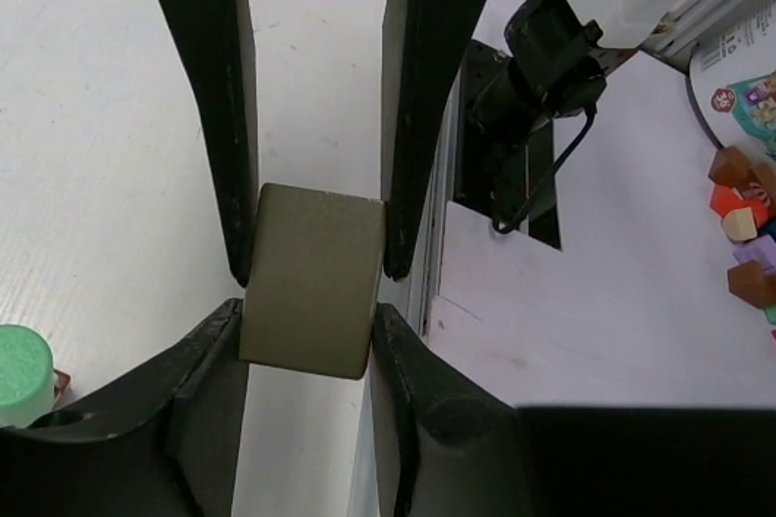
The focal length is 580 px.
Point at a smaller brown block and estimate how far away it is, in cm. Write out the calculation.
Location: (729, 170)
Endpoints: (725, 185), (737, 148)
Apparent size = √((737 − 725)² + (185 − 148)²) = 39 px
Real size ≈ 4.6 cm
Distance = focal length × real size / apparent size = 580 × 4.6 / 39 = 68.4 cm
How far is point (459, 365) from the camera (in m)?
0.421
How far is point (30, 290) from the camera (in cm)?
33.0
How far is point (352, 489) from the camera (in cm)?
35.6
